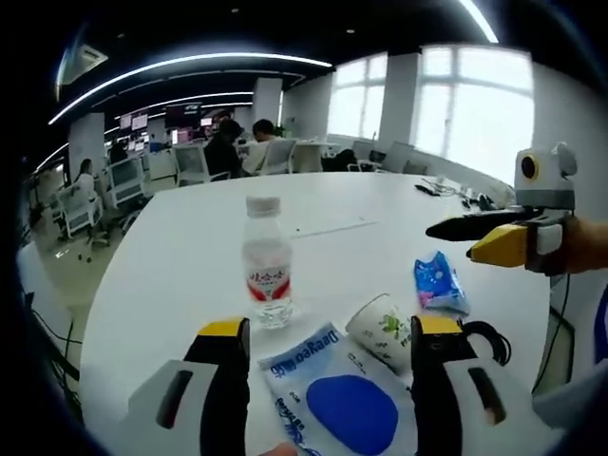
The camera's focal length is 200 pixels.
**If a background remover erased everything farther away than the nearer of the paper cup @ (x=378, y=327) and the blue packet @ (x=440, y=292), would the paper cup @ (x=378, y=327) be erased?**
No.

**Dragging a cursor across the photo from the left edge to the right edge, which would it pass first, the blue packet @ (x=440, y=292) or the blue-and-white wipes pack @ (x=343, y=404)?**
The blue-and-white wipes pack.

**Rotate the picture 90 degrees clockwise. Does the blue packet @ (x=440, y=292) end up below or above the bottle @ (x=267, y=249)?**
Below.

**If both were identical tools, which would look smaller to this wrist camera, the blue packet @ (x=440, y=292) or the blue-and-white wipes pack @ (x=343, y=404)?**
The blue packet.

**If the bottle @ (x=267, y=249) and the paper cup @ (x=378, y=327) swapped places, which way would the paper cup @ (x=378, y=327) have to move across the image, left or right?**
Left.

